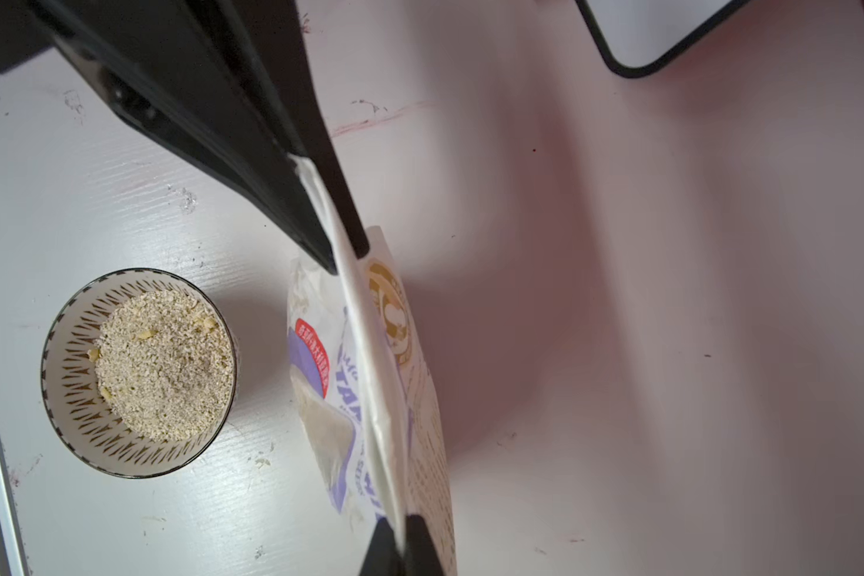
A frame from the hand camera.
Input: Still short of the bowl at column 67, row 360 after the jaws advance 9cm straight ahead?
Options: Yes | No
Output: Yes
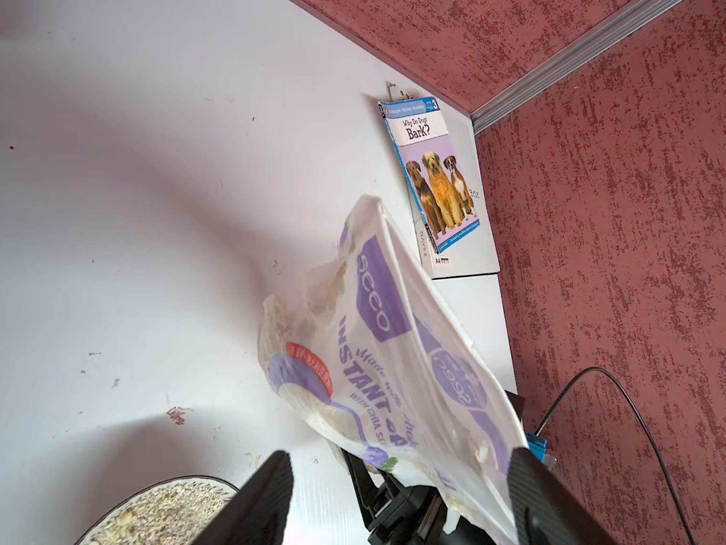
Input: Still short of the white pouch at column 392, row 345 after the jaws advance 5.5cm straight ahead?
Options: Yes | No
Output: No
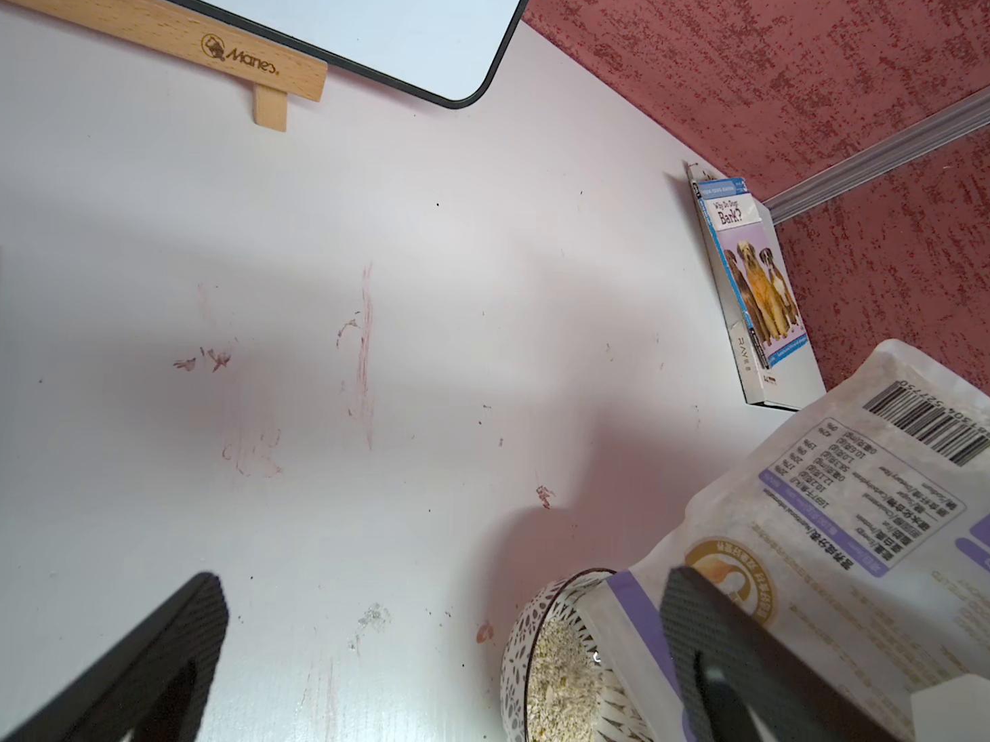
Input: Still short of the breakfast bowl at column 524, row 639 after the jaws advance 9.7cm straight ahead?
Options: No | Yes
Output: No
